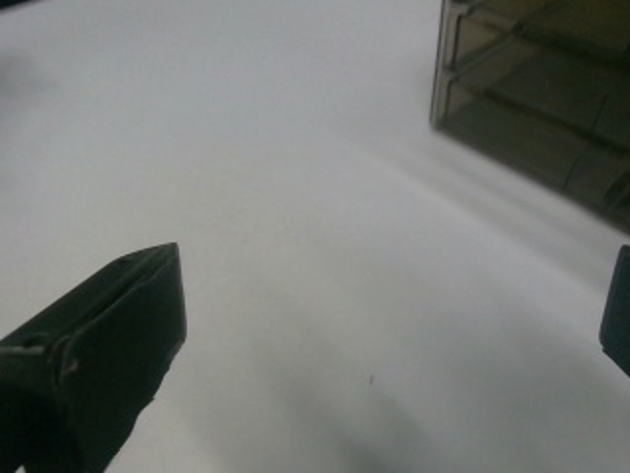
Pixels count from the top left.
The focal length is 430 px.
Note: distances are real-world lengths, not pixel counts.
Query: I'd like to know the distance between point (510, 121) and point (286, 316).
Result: It's about 13.9 centimeters.
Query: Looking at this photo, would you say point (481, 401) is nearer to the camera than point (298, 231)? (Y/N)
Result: Y.
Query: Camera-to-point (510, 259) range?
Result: Close to 18.0 centimeters.
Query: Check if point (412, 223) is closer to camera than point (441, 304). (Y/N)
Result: N.
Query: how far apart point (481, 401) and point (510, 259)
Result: About 6.5 centimeters.
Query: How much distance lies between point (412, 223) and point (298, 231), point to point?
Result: Somewhere around 5.4 centimeters.
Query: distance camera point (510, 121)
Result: Close to 19.8 centimeters.
